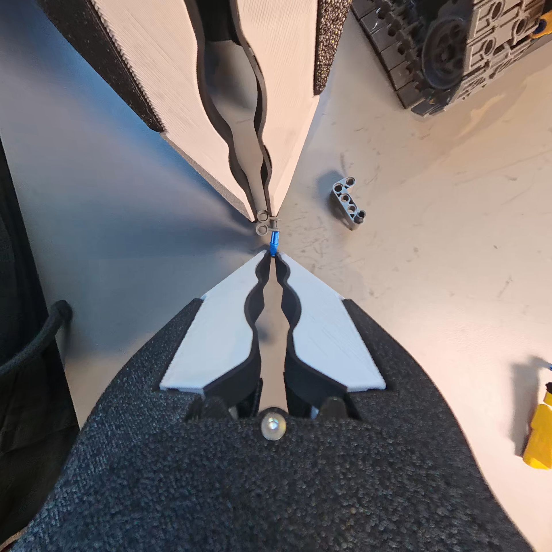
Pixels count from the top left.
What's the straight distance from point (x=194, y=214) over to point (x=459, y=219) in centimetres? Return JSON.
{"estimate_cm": 17.6}
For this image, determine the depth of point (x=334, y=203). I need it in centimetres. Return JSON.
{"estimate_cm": 15.3}
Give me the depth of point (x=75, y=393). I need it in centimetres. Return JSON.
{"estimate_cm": 16.1}
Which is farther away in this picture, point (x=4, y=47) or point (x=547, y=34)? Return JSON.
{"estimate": "point (x=4, y=47)"}
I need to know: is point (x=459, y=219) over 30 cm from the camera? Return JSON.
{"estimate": false}
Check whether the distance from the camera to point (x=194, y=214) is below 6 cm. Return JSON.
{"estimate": false}
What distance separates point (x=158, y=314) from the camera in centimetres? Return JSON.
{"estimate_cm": 15.8}
